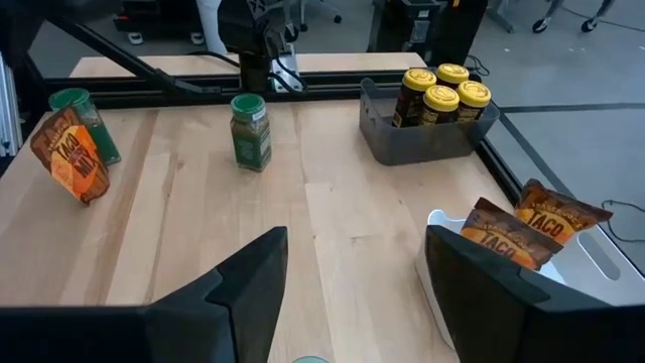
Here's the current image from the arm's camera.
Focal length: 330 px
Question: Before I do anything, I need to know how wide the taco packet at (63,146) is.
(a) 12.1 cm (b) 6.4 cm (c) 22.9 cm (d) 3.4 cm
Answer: (b)

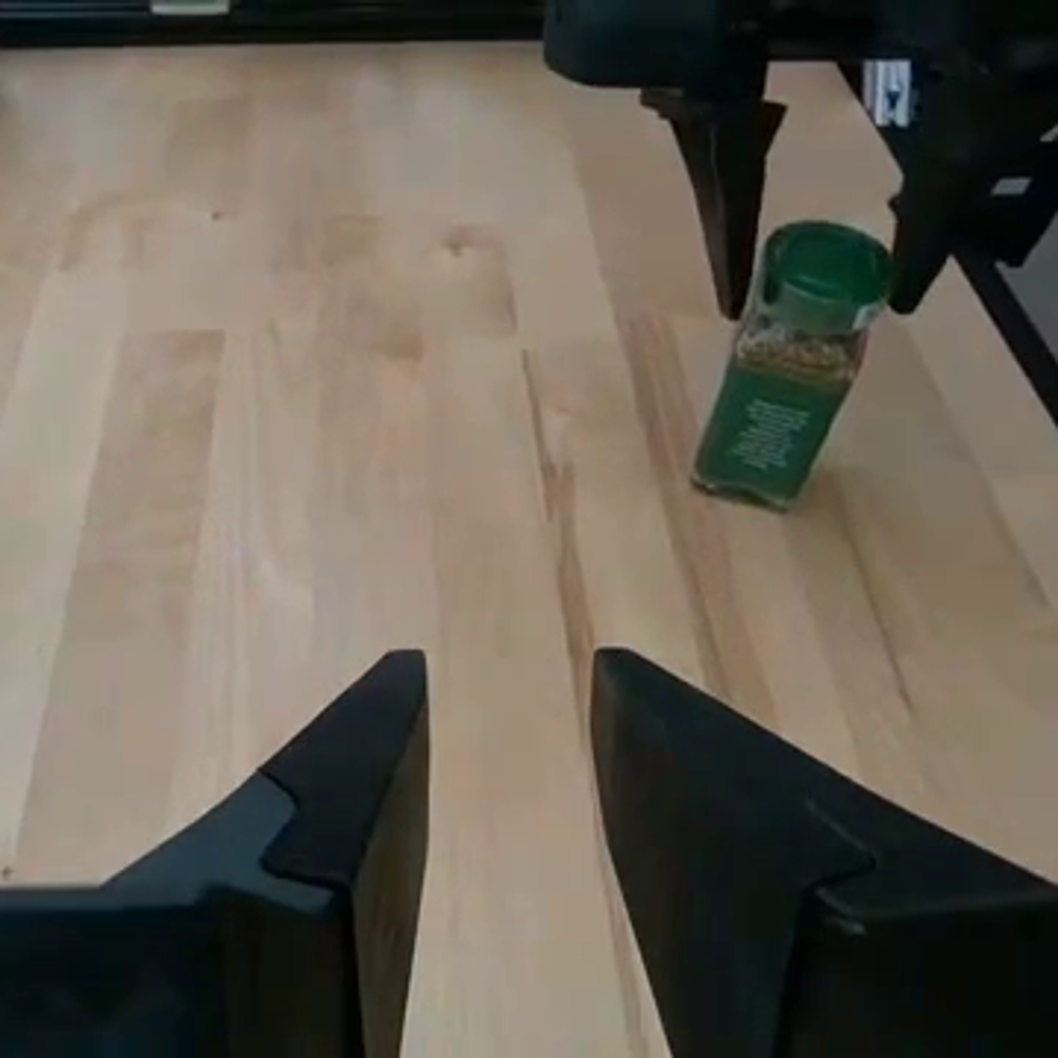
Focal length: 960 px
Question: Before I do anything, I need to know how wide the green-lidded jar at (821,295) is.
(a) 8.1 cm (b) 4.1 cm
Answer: (b)

